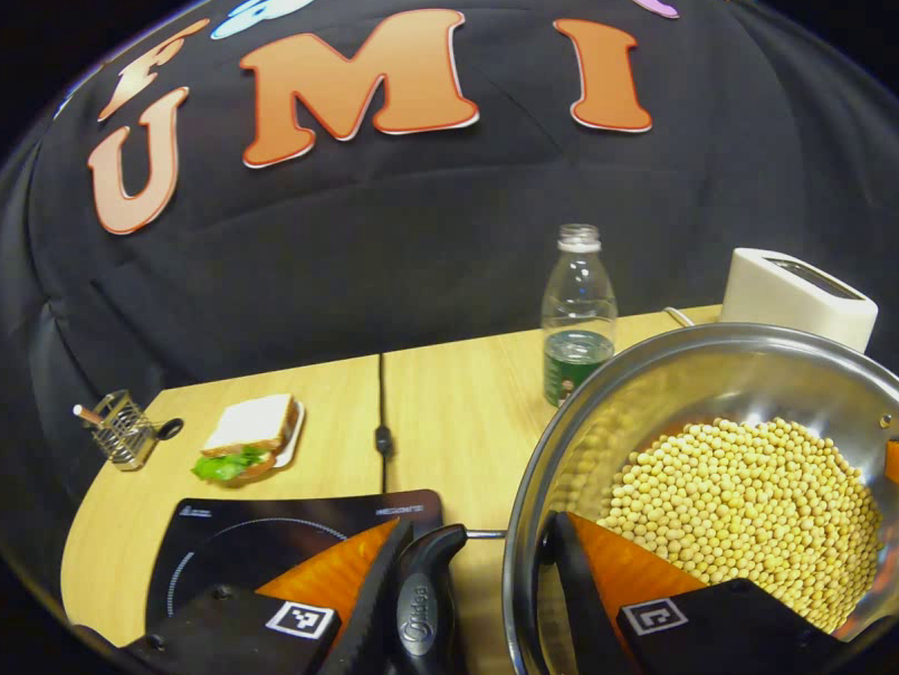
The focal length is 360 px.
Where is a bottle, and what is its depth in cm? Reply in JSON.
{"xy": [579, 301], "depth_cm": 26.8}
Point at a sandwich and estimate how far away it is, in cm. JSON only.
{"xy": [251, 435], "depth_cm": 32.6}
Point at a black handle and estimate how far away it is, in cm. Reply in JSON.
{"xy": [424, 611], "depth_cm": 8.0}
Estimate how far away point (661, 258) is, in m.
0.518
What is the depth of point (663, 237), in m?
0.487
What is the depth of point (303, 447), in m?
0.377
